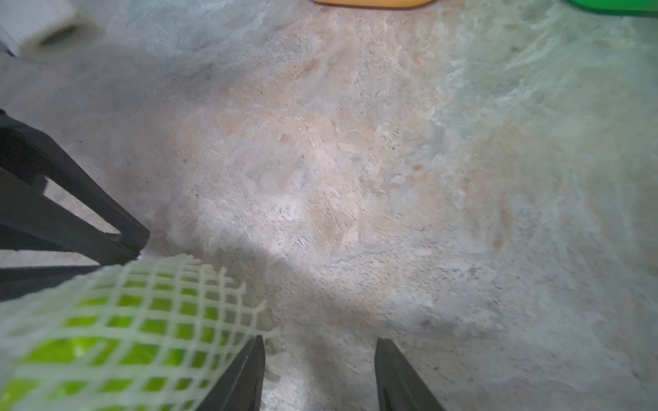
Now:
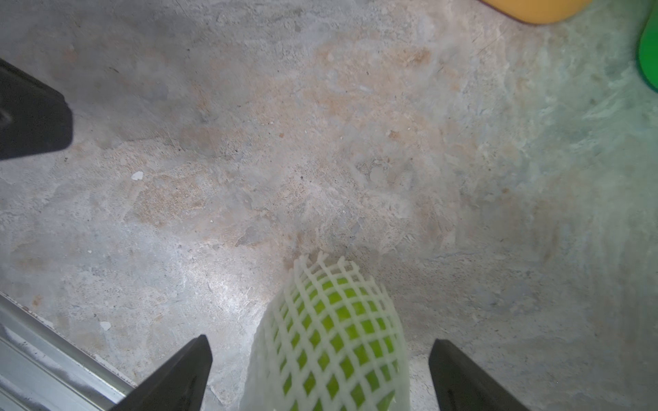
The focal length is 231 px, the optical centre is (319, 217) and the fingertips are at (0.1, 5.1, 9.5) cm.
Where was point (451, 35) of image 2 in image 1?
[338, 41]
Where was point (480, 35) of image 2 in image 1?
[367, 32]
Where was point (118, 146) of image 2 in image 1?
[67, 197]
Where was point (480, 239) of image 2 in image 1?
[392, 231]
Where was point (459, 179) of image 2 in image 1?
[357, 165]
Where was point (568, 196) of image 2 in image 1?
[511, 158]
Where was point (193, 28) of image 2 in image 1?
[135, 99]
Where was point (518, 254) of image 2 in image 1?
[450, 245]
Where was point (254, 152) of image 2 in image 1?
[160, 180]
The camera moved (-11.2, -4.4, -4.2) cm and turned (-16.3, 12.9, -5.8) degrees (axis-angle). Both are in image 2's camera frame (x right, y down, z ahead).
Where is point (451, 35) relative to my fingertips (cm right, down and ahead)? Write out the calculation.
Match in image 1: (338, 41)
Lens distortion: small
With the camera's turn undone = (338, 41) rotated by (16.3, -12.9, 5.8) degrees = (311, -94)
Disparity in x = 311 - 451 = -140 px
Pixels from centre = 311 - 319 = -8 px
Depth = (focal length * move right - pixels from centre * move ahead) / disparity = (231 * (-11.2) - (-8) * (-4.2)) / (-140) = (-2587.2 - 33.6) / (-140) = -2620.8 / (-140) = 18.7 cm
Right of the camera ≈ 10.8 cm
Down from the camera ≈ -13.9 cm
From the fingertips = (right, down, depth) - fingertips = (10.8, -13.9, 18.7) - (0.1, 5.1, 9.5) = (10.7, -19.0, 9.2) cm
Between the fingers? no
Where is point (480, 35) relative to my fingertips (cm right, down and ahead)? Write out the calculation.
Match in image 1: (367, 32)
Lens distortion: small
With the camera's turn undone = (367, 32) rotated by (16.3, -12.9, 5.8) degrees = (349, -95)
Disparity in x = 349 - 480 = -131 px
Pixels from centre = 349 - 319 = 30 px
Depth = (focal length * move right - pixels from centre * move ahead) / disparity = (231 * (-11.2) - 30 * (-4.2)) / (-131) = (-2587.2 - (-126)) / (-131) = -2461.2 / (-131) = 18.8 cm
Right of the camera ≈ 13.2 cm
Down from the camera ≈ -13.9 cm
From the fingertips = (right, down, depth) - fingertips = (13.2, -13.9, 18.8) - (0.1, 5.1, 9.5) = (13.1, -19.0, 9.3) cm
Between the fingers? no
